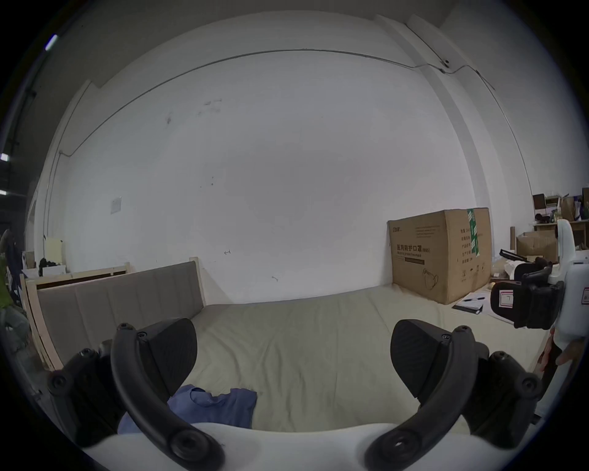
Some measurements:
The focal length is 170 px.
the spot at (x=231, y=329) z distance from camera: 2.5 ft
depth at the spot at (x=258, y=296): 4.0 ft
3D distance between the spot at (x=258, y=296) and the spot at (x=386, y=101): 7.1 ft
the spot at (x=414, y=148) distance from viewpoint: 4.1 ft
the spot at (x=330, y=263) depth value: 4.1 ft
